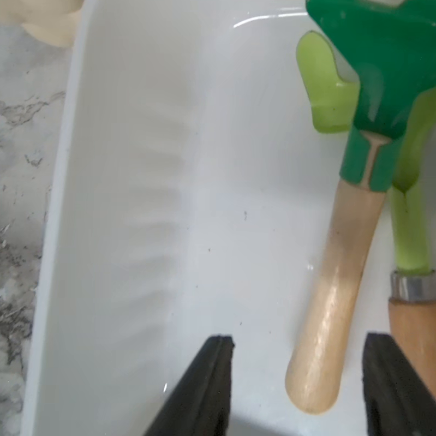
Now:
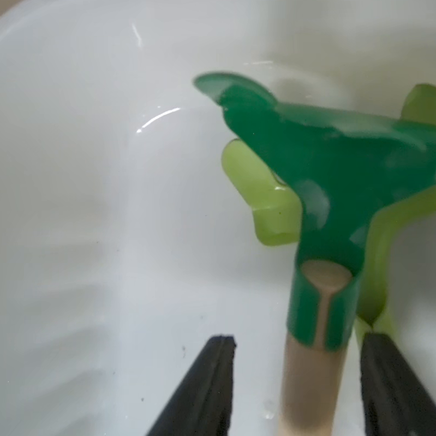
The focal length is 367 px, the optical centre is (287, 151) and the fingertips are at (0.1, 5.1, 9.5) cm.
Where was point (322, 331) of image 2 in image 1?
[368, 174]
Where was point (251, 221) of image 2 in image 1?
[310, 116]
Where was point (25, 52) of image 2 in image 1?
out of view
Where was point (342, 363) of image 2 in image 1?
[378, 208]
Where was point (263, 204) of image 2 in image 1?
[323, 100]
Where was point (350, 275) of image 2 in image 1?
[394, 139]
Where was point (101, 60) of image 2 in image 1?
out of view
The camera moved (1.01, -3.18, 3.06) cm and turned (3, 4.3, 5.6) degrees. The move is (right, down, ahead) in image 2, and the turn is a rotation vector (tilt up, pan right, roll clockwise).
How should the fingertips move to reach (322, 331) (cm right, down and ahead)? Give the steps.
Match in image 1: (368, 174)
Lens distortion: small
Without the rotation = (368, 174) rotated by (-3, -4.3, -5.6) degrees = (343, 186)
Shift in y = 186 - 331 = -145 px
Pixels from centre = 186 - 151 = 35 px
Depth = (focal length * move down - pixels from centre * move ahead) / shift = (367 * (-3.18) - 35 * 3.06) / (-145) = (-1167.06 - 107.1) / (-145) = -1274.16 / (-145) = 8.8 cm
Right of the camera ~ 0.8 cm
Down from the camera ~ 4.0 cm
Offset = (right, down, depth) - fingertips = (0.8, 4.0, 8.8) - (0.1, 5.1, 9.5) = (0.7, -1.1, -0.7) cm
Would closing now pinch that exact spot? maybe
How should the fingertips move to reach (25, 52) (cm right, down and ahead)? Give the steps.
Match in image 1: out of view, so can't triangulate
Depth by eye ~ 10.0 cm
Right of the camera ~ -7.2 cm
Down from the camera ~ -2.5 cm
Offset = (right, down, depth) - fingertips = (-7.2, -2.5, 10.0) - (0.1, 5.1, 9.5) = (-7.3, -7.6, 0.5) cm
Would closing now pinch that exact spot? no
